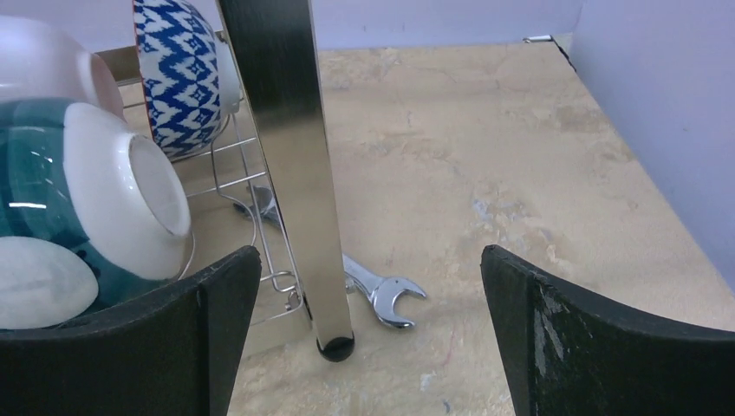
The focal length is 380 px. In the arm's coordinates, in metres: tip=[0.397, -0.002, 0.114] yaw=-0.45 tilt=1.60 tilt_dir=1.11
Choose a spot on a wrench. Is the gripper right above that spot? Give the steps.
Wrench: at (381, 289)
Going straight down, the gripper lands at: (378, 351)
Error right in the picture ~ 0.003 m
Error up in the picture ~ 0.038 m
Picture right, in the arm's axes = (cos(yaw), sin(yaw)) = (cos(-0.45), sin(-0.45)) = (0.900, -0.435)
Picture up, in the arm's axes = (-sin(yaw), cos(yaw)) = (0.435, 0.900)
Move = error right * picture right + error up * picture up = 0.003 * (0.900, -0.435) + 0.038 * (0.435, 0.900) = (0.019, 0.033) m
Goal = tip + move = (0.397, -0.002) + (0.019, 0.033) = (0.416, 0.031) m
Distance to move = sqrt(0.019**2 + 0.033**2) = 0.038 m
Lined up (within 0.02 m)? 0.038 >= 0.02, so no
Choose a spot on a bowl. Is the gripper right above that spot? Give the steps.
Bowl: at (93, 197)
Going straight down, the gripper lands at: (378, 351)
Error right in the picture ~ -0.108 m
Error up in the picture ~ 0.015 m
Picture right, in the arm's axes = (cos(yaw), sin(yaw)) = (cos(-0.45), sin(-0.45)) = (0.900, -0.435)
Picture up, in the arm's axes = (-sin(yaw), cos(yaw)) = (0.435, 0.900)
Move = error right * picture right + error up * picture up = -0.108 * (0.900, -0.435) + 0.015 * (0.435, 0.900) = (-0.091, 0.060) m
Goal = tip + move = (0.397, -0.002) + (-0.091, 0.060) = (0.306, 0.058) m
Distance to move = sqrt((-0.091)**2 + 0.060**2) = 0.109 m
Lined up (within 0.02 m)? 0.109 >= 0.02, so no
